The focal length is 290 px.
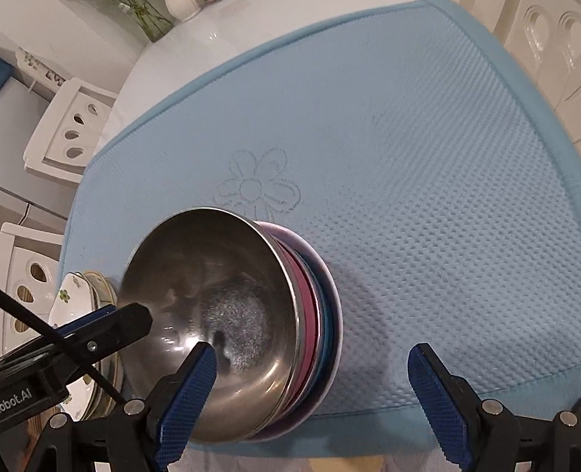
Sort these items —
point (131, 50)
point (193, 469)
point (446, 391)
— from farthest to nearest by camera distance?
point (131, 50) > point (193, 469) > point (446, 391)

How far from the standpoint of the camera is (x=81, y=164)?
0.599 metres

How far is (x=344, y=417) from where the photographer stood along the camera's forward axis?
0.174 metres

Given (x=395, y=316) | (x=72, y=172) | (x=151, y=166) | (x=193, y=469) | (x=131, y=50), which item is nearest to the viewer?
(x=395, y=316)

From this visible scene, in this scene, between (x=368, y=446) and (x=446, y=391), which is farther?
(x=368, y=446)

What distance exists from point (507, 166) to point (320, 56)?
24.3cm

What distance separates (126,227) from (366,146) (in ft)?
1.025

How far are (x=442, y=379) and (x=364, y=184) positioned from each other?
17.0 cm

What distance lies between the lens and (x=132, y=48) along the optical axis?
72.0cm

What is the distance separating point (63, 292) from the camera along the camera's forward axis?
12.24 inches

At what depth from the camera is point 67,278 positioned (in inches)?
12.09

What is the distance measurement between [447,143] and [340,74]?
14.4 centimetres

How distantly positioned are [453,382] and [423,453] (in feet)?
0.409

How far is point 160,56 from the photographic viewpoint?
0.618 m

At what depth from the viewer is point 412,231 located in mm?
196

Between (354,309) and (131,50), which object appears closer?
(354,309)

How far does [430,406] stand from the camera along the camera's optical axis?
3.22 inches

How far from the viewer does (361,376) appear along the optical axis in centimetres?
17.8

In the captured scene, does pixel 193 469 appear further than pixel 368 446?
Yes

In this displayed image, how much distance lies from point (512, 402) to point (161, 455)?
0.202 metres

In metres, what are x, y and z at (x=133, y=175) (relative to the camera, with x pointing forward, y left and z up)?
(0.385, 0.233, 0.095)

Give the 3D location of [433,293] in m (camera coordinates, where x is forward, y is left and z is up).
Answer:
(0.177, -0.096, -0.037)

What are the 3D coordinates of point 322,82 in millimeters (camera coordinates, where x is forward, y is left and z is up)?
(285, -31, 167)
